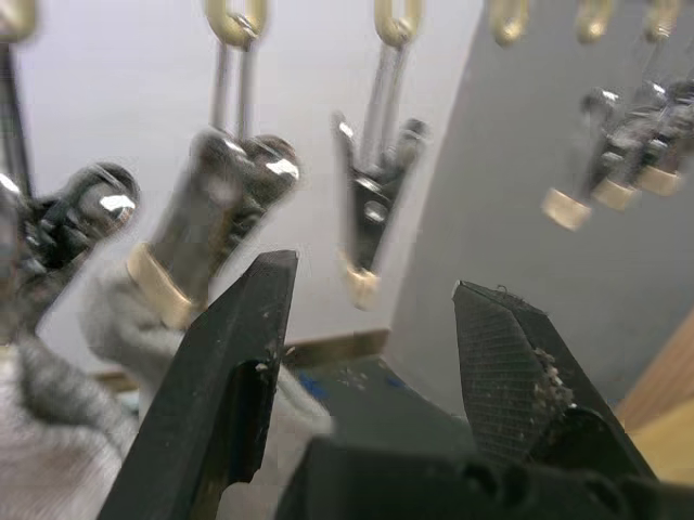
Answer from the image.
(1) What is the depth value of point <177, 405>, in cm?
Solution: About 6.0 centimetres.
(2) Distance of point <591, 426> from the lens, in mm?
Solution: About 64 millimetres.
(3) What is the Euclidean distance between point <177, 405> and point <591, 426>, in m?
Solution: About 0.062 metres.
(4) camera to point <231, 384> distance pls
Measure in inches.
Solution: About 2.5 inches.
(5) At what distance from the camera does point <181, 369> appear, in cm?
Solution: About 6.5 centimetres.
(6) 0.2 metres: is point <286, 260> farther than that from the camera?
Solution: No.
